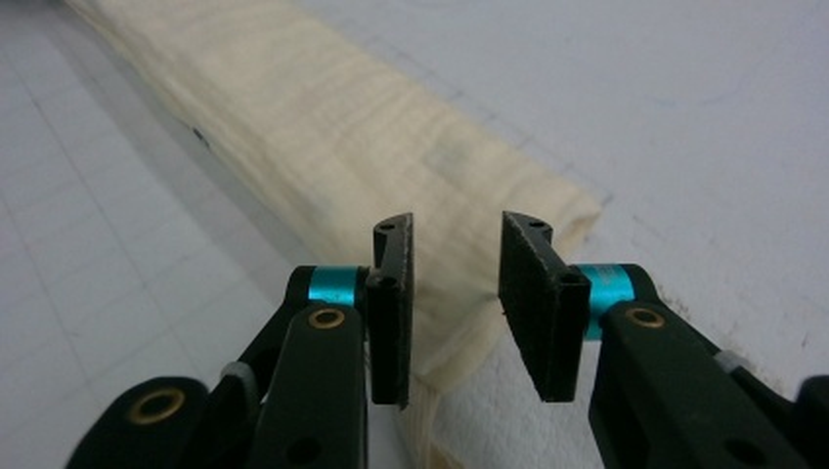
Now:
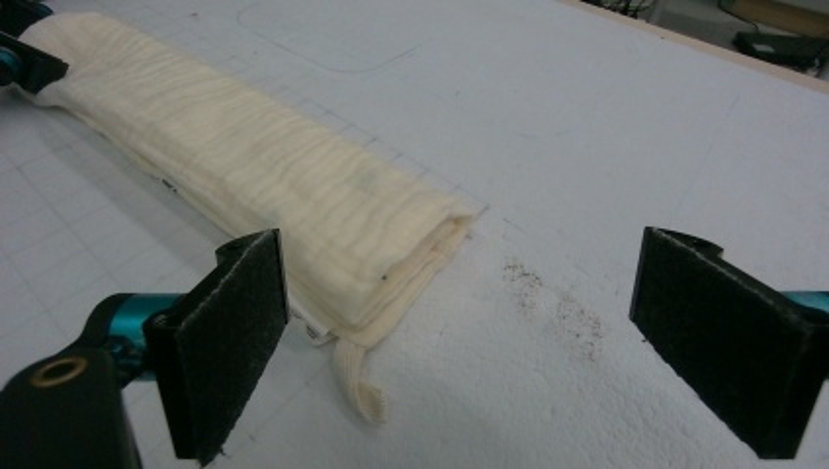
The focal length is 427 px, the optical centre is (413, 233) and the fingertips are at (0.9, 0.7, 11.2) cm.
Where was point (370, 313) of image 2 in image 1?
[455, 345]
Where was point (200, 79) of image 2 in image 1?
[251, 1]
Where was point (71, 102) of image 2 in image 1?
[101, 17]
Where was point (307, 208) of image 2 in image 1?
[369, 199]
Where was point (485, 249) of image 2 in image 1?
[608, 257]
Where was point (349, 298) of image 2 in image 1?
[429, 325]
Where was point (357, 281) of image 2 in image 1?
[441, 303]
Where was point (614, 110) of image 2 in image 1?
[786, 72]
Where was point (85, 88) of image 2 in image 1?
[119, 2]
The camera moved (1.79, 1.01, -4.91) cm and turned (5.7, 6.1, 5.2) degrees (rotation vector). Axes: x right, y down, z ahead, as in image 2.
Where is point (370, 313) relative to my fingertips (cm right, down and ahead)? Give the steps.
Match in image 1: (455, 345)
Lens distortion: small
Without the rotation = (455, 345) rotated by (-5.7, -6.1, -5.2) degrees = (422, 389)
Disparity in y = 389 − 313 = 76 px
Pixels from centre = 389 − 233 = 156 px
Depth = (focal length × move down − pixels from centre × move ahead) / disparity = (427 × 1.01 − 156 × (-4.91)) / 76 = (431.27 − (-765.96)) / 76 = 1197.23 / 76 = 15.8 cm
Right of the camera = (x − centre x) × depth / focal length = (370 − 413) × 15.8 / 427 = -1.6 cm
Down from the camera = (y − centre y) × depth / focal length = (313 − 233) × 15.8 / 427 = 3.0 cm
From the fingertips = (right, down, depth) − fingertips = (-1.6, 3.0, 15.8) − (0.9, 0.7, 11.2) = (-2.5, 2.3, 4.6) cm
Between the fingers? no
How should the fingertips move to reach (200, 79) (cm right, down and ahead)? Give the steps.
Match in image 1: (251, 1)
Lens distortion: small
Without the rotation = (251, 1) rotated by (-5.7, -6.1, -5.2) degrees = (187, 61)
Disparity in y = 61 − 79 = -18 px
Pixels from centre = 61 − 233 = -172 px
Depth = (focal length × move down − pixels from centre × move ahead) / disparity = (427 × 1.01 − (-172) × (-4.91)) / (-18) = (431.27 − 844.52) / (-18) = -413.25 / (-18) = 23.0 cm
Right of the camera ≈ -11.6 cm
Down from the camera ≈ -8.4 cm
From the fingertips = (right, down, depth) − fingertips = (-11.6, -8.4, 23.0) − (0.9, 0.7, 11.2) = (-12.5, -9.1, 11.8) cm
Between the fingers? no
